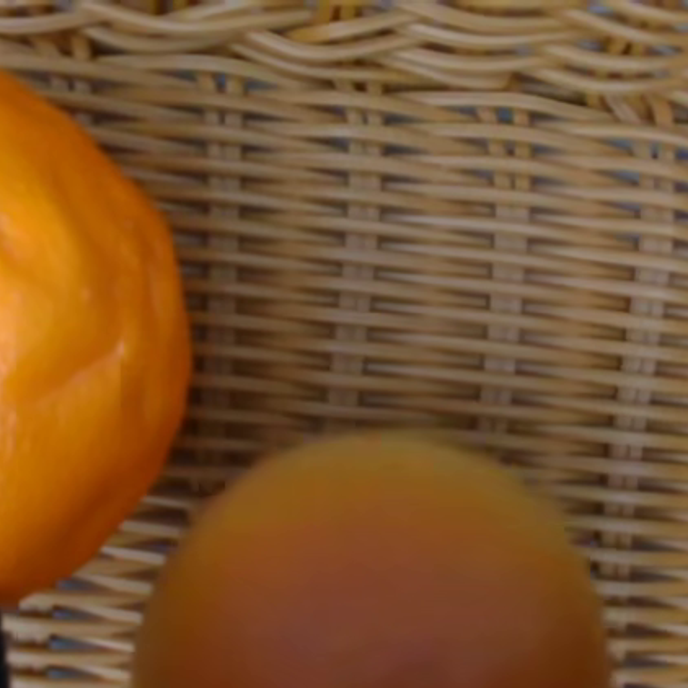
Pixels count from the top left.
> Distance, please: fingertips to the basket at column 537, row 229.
0.098 metres in a straight line.
